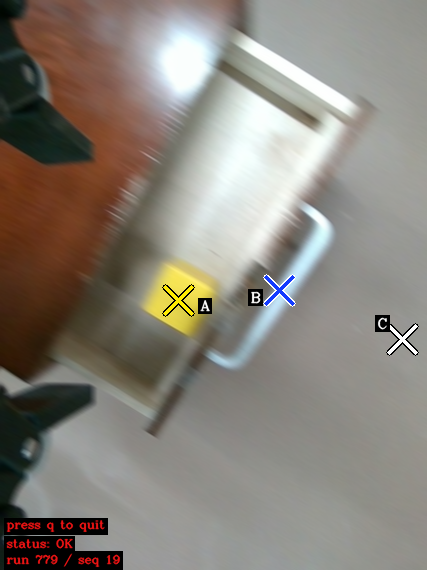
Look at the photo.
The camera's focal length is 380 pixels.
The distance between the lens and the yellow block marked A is 347mm.
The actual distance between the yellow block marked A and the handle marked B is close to 182mm.
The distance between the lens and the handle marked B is 487mm.
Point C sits 489mm from the camera.
